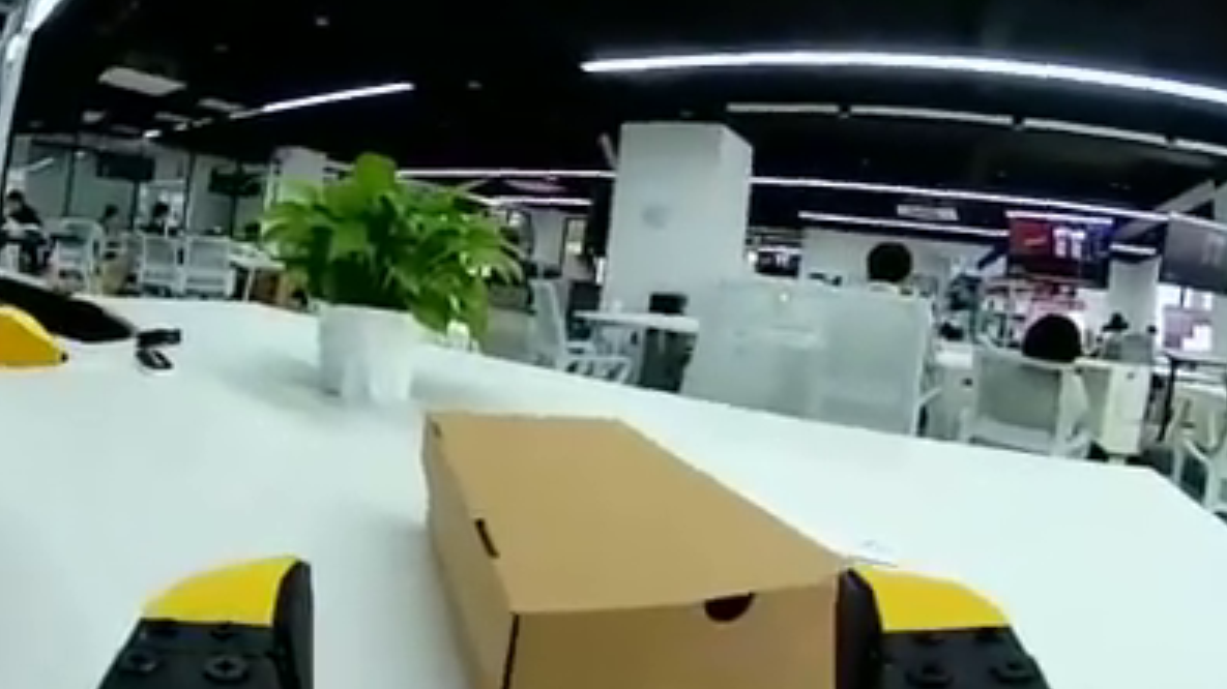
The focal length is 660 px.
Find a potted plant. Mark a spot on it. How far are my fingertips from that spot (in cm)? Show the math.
Where the fingertips would meet: at (605, 544), depth ≈ 12.8 cm
Potted plant: at (392, 252), depth ≈ 82.7 cm
Forward = object depth - fingertip depth = 82.7 - 12.8 = 69.9 cm
Right of the fingertips ≈ -21.5 cm
Down from the fingertips ≈ -8.8 cm
Total distance = √(forward² + right² + down²) = √(69.9² + (-21.5)² + (-8.8)²) = 73.7 cm
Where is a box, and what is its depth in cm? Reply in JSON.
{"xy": [641, 616], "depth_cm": 20.5}
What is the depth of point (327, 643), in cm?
29.1
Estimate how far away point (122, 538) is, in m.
0.34
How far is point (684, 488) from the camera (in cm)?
35.2
